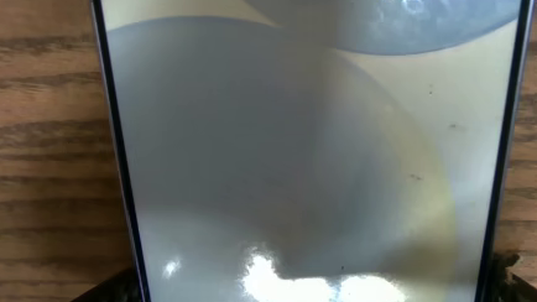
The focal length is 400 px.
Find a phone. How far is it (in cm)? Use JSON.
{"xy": [312, 45], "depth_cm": 6.7}
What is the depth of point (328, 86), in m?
0.069
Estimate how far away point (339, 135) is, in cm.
7.3
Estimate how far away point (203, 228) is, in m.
0.080
